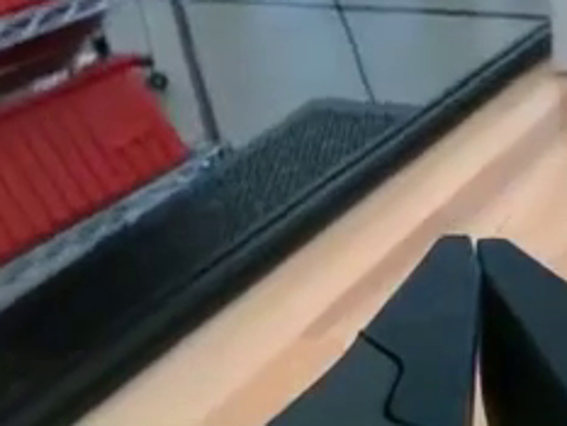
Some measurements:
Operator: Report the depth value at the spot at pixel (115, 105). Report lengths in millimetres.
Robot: About 1358 millimetres.
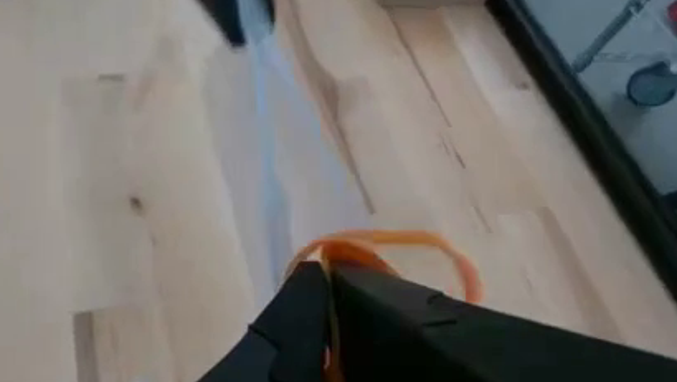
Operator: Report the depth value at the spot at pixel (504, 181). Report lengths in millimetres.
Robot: About 381 millimetres.
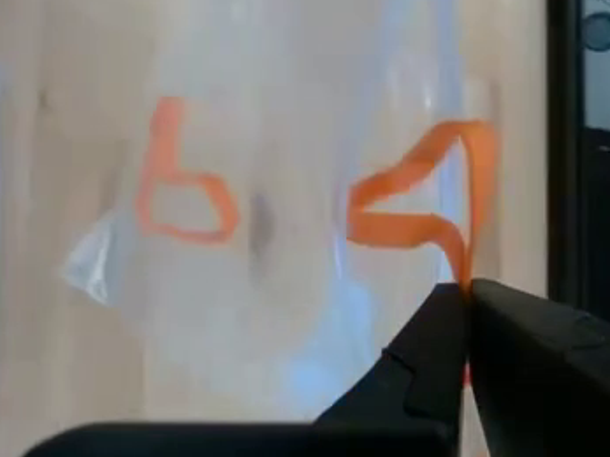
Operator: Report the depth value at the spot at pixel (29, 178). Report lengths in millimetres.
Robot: About 222 millimetres.
